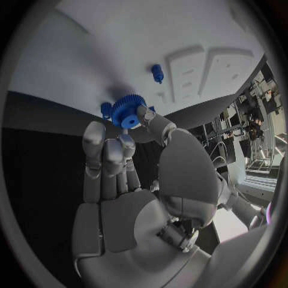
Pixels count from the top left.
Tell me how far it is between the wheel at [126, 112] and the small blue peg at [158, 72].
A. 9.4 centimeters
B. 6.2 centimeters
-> B. 6.2 centimeters
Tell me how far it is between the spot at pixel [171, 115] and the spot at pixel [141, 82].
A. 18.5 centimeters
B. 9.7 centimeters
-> A. 18.5 centimeters
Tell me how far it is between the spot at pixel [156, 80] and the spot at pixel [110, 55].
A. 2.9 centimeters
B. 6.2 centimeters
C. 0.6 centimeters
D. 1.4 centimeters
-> B. 6.2 centimeters
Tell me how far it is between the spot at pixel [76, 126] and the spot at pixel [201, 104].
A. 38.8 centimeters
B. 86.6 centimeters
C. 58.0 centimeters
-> A. 38.8 centimeters
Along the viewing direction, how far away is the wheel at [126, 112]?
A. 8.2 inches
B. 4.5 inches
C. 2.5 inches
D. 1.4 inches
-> B. 4.5 inches
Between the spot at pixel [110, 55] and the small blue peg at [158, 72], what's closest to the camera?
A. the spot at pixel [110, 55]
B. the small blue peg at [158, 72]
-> A. the spot at pixel [110, 55]
